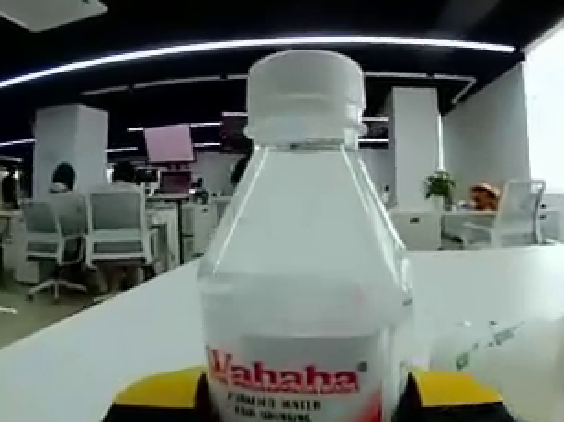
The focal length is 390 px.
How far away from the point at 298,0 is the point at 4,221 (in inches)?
169.66

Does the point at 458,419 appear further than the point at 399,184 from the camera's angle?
No

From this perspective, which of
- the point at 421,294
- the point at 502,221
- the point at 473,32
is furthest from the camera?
the point at 473,32

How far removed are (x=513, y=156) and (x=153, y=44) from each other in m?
5.11

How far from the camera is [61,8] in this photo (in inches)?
122.81

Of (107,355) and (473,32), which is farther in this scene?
(473,32)

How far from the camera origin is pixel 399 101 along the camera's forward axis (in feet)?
17.92

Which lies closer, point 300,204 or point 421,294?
point 300,204

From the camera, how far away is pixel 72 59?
4.30 metres

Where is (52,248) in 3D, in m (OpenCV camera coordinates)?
(-2.195, 0.378, 3.203)

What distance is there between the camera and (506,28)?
388.9 centimetres

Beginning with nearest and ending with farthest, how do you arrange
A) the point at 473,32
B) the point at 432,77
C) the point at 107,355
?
the point at 107,355, the point at 473,32, the point at 432,77

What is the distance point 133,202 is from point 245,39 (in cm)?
238.2

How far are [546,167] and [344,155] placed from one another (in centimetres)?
505.2

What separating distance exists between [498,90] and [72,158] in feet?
20.64

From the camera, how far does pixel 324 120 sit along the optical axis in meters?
0.09

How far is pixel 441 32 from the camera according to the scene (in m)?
4.23

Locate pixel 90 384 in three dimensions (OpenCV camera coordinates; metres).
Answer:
(-0.157, 0.141, 0.263)

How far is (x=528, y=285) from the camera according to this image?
20.36 inches

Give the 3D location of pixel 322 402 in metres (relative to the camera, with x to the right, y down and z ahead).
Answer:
(0.008, 0.042, 0.076)

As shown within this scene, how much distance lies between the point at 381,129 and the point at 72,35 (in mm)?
4710

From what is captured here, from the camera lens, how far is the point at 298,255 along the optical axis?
0.08m

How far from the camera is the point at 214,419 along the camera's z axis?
0.292ft
